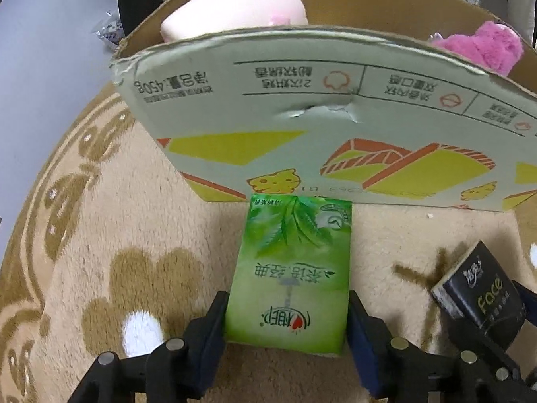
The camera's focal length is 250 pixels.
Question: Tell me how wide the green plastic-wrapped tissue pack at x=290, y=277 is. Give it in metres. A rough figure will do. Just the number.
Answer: 0.05

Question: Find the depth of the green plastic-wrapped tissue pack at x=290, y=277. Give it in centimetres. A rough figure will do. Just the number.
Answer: 10

